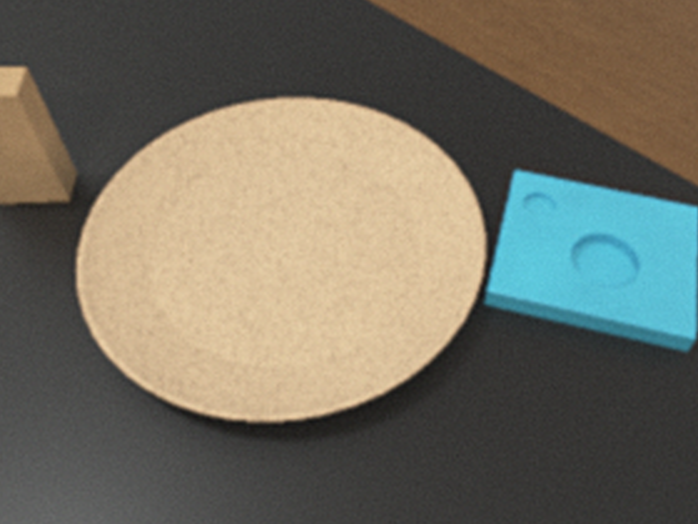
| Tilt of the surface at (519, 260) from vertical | 90° |
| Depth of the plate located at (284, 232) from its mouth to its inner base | 1.3 cm |
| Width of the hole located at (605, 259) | 3.7 cm |
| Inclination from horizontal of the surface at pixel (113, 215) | 25° |
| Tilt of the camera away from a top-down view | 36° |
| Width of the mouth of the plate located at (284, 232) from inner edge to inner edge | 21.3 cm |
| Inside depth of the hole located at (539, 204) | 0.4 cm |
